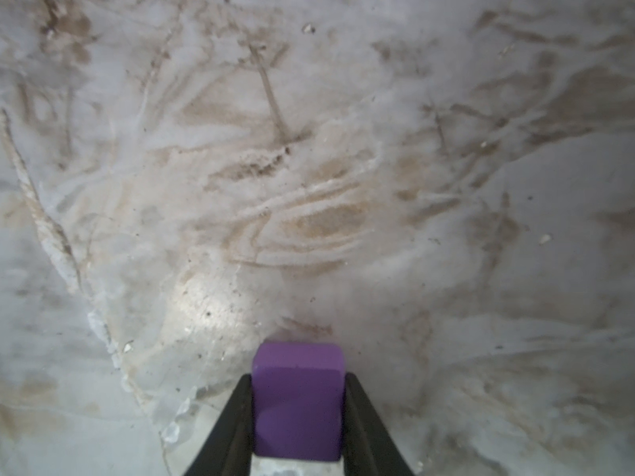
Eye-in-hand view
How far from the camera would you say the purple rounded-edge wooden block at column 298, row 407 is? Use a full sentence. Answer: The z-distance from the camera to the purple rounded-edge wooden block at column 298, row 407 is 84 millimetres.
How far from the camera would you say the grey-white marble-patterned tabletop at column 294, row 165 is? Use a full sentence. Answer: The z-distance from the camera to the grey-white marble-patterned tabletop at column 294, row 165 is 93 millimetres.
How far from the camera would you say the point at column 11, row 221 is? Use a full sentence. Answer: The z-distance from the camera to the point at column 11, row 221 is 94 millimetres.
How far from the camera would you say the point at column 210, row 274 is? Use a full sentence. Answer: The z-distance from the camera to the point at column 210, row 274 is 96 millimetres.
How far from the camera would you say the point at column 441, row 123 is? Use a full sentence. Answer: The z-distance from the camera to the point at column 441, row 123 is 92 millimetres.
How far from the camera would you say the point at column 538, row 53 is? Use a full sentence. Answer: The z-distance from the camera to the point at column 538, row 53 is 91 millimetres.
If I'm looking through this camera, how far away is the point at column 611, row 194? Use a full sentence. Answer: The distance from the camera to the point at column 611, row 194 comes out to 95 millimetres.
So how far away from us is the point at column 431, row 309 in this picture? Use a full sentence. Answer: The point at column 431, row 309 lies at roughly 98 millimetres from the camera.
